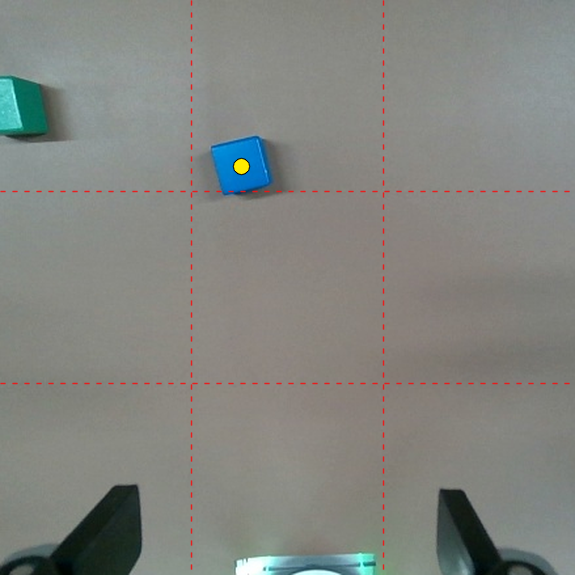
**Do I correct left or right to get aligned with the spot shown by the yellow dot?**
left

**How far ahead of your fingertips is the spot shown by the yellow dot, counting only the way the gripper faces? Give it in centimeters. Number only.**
36.8

